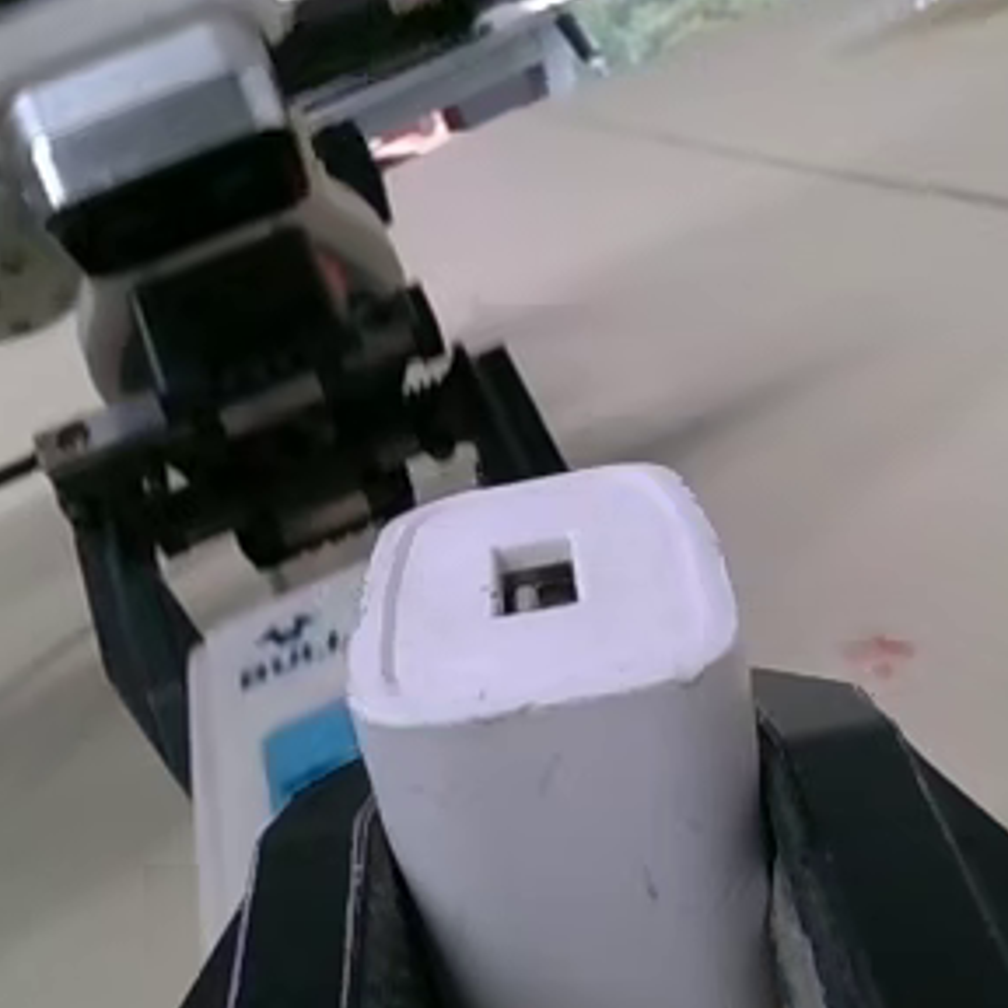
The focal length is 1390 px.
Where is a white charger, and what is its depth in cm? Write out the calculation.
Location: (579, 838)
Edges: (430, 927), (764, 864)
Size in the image = √((764 - 430)² + (927 - 864)²) = 340 px
True size ≈ 1.9 cm
Distance from the camera = focal length × true size / size in the image = 1390 × 1.9 / 340 = 7.8 cm
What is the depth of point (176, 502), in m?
0.249
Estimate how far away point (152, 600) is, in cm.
24.4
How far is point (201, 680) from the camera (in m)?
0.217
